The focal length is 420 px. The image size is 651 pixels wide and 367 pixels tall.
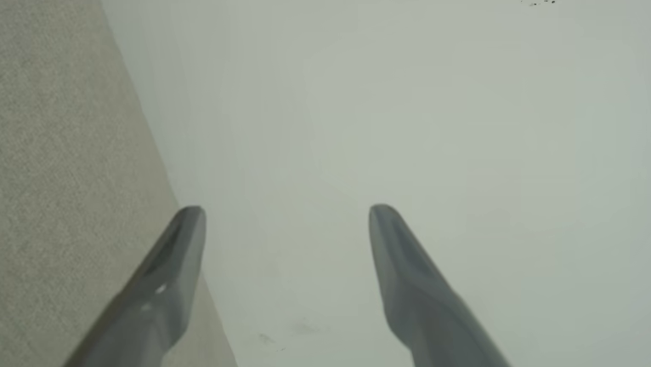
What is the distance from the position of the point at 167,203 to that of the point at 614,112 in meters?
0.676

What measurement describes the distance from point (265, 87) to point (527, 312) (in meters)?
0.768

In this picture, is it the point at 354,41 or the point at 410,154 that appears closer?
the point at 354,41

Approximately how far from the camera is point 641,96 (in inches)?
25.97

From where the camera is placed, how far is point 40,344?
208mm

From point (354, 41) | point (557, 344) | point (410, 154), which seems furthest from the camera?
point (557, 344)

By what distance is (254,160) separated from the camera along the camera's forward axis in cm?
66.6

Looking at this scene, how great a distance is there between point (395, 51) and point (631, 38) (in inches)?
13.23

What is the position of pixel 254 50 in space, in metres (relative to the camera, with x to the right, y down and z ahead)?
(-0.098, -0.181, 0.568)

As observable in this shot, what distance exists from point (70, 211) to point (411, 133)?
1.707 feet

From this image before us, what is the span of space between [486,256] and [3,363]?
2.635 ft

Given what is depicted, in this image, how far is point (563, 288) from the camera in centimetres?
91.1

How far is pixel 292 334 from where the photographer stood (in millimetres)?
934

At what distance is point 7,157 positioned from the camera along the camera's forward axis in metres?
0.202

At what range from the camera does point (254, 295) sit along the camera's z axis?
0.848m

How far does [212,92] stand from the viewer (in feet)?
1.952

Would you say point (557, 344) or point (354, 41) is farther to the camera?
point (557, 344)

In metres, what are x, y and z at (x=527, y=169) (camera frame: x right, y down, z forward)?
(0.338, -0.023, 0.723)

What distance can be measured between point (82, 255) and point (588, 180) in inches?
30.96

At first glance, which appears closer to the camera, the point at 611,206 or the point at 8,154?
the point at 8,154

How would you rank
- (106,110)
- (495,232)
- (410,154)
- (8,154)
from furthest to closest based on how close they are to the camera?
(495,232), (410,154), (106,110), (8,154)

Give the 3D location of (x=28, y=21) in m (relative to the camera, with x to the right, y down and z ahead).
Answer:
(-0.177, -0.097, 0.236)

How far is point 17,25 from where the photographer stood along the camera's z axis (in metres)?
0.225
